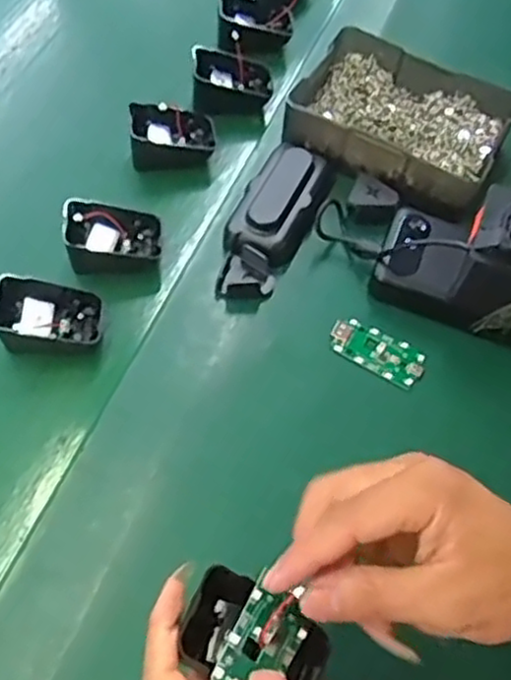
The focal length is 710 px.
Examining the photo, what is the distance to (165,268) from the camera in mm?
534

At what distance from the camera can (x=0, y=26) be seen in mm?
666

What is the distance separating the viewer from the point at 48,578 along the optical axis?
38.4 centimetres

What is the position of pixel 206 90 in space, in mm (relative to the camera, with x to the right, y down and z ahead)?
(-42, -209, 604)

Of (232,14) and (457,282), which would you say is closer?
(457,282)

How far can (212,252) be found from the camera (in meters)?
0.525

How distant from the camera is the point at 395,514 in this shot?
0.299 metres

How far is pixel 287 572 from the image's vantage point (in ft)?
0.983

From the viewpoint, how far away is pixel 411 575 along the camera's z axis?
0.977 ft

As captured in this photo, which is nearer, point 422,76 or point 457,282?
point 457,282

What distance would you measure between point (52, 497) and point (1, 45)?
441 millimetres

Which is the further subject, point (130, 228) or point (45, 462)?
point (130, 228)

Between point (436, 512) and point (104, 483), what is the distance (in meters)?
0.208

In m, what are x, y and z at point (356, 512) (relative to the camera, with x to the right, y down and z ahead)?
(0.043, 0.073, 0.300)

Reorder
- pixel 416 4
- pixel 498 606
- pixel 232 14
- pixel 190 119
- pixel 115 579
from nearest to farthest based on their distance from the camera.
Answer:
pixel 498 606, pixel 115 579, pixel 190 119, pixel 232 14, pixel 416 4

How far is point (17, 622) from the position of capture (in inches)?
14.61

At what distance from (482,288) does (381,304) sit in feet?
0.244

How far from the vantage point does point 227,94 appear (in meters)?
0.606

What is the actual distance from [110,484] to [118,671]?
4.12 inches

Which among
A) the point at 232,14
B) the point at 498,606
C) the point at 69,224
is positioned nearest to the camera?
the point at 498,606

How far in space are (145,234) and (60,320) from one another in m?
0.094

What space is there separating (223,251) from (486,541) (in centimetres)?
29.6

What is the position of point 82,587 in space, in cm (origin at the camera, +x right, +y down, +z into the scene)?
(-9.6, 13.6, 38.5)
